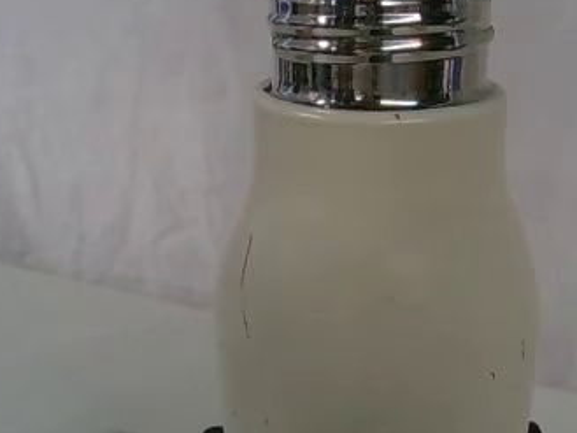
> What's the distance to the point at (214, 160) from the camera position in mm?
about 596 mm
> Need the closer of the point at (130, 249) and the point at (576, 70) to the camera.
the point at (576, 70)
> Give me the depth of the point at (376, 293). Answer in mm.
about 120 mm
